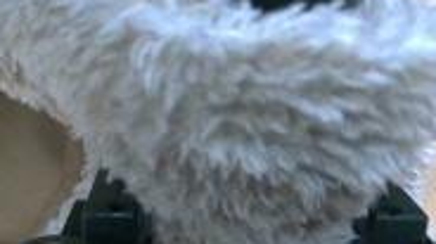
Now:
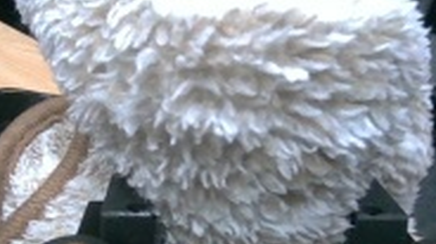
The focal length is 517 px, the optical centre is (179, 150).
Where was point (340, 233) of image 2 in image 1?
moved
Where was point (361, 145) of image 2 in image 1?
moved
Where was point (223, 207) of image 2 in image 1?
moved
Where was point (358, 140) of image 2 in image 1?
moved
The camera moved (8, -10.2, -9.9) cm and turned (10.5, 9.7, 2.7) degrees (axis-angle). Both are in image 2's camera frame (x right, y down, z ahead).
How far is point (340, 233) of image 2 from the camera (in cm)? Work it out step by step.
Same point in image 1: it moved, so can't triangulate
Depth by eye ≈ 7.8 cm
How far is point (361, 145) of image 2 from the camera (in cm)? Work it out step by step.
Same point in image 1: it moved, so can't triangulate
Depth by eye ≈ 7.3 cm
